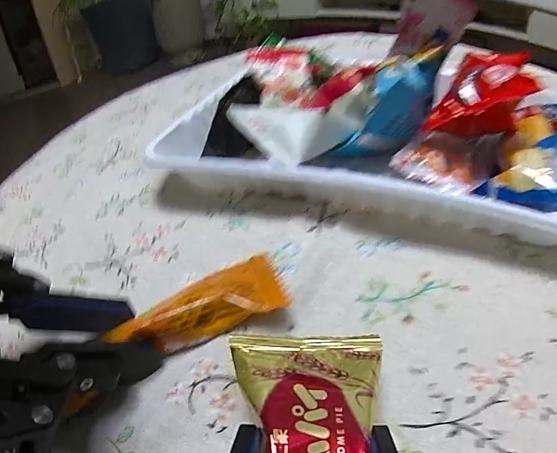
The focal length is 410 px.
**Question:** Which lies at a shorter distance from the camera: the point at 475,282 or the point at 181,416?
**Answer:** The point at 181,416.

**Question:** What's the distance from my viewpoint to the point at 414,398?
**Answer:** About 138 mm.

**Question:** How far does the camera sit from the point at 389,385?
**Answer:** About 144 mm.

**Question:** How far is the point at 181,416 to the point at 350,355?
**Answer:** About 73 mm.

**Question:** If you measured straight from the point at 487,120 to the point at 220,308 with a ruler, what would you get?
**Answer:** About 184 mm.

